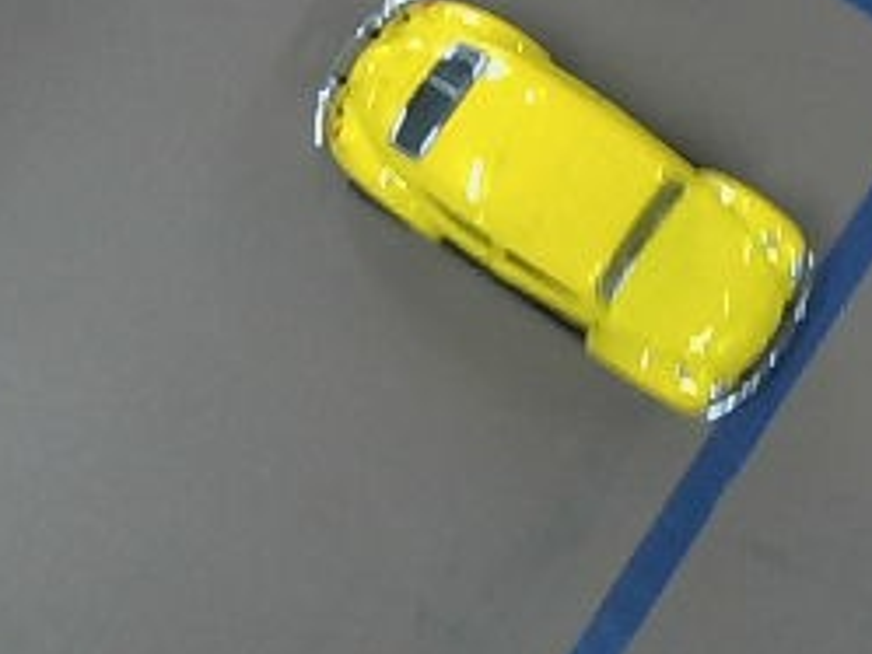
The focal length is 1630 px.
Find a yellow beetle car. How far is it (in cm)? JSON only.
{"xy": [450, 113], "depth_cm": 32.7}
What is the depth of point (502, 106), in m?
0.33
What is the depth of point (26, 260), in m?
0.35
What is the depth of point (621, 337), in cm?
34.0
